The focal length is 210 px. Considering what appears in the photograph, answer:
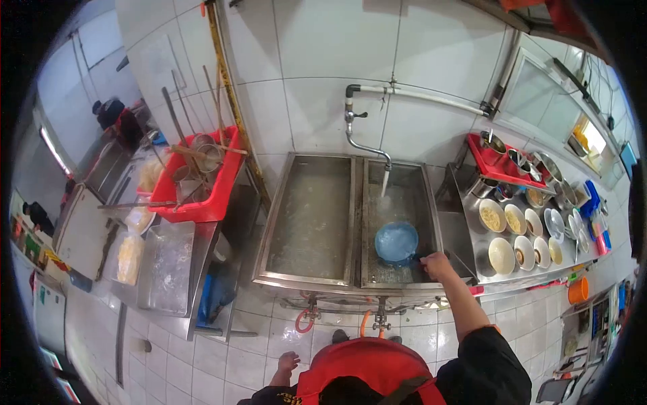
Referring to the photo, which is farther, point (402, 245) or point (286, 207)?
point (286, 207)

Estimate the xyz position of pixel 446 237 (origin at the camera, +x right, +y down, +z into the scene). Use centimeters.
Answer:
(56.4, 12.9, 87.6)

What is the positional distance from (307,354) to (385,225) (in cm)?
100.8

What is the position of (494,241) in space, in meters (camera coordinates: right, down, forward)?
(0.626, 0.117, 0.588)

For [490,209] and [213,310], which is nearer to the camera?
[490,209]

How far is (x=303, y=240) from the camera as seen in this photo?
733 millimetres

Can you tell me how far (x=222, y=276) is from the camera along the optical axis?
36.07 inches

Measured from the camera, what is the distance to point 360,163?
2.933 feet

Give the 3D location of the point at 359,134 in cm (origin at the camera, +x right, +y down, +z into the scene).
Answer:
(13.4, -32.5, 84.0)

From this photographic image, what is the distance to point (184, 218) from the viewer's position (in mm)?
605

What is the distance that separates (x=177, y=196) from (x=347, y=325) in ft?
4.051

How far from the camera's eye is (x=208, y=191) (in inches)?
23.48

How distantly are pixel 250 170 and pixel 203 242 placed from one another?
1.569 feet

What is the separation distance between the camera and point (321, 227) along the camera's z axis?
2.458 ft

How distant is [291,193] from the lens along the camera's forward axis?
82.7 cm

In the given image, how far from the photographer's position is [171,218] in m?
0.604

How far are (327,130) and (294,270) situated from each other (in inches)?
22.63

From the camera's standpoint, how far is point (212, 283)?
2.856 feet

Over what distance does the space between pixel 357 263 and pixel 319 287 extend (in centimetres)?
14.6

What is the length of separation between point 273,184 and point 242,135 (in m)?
0.395
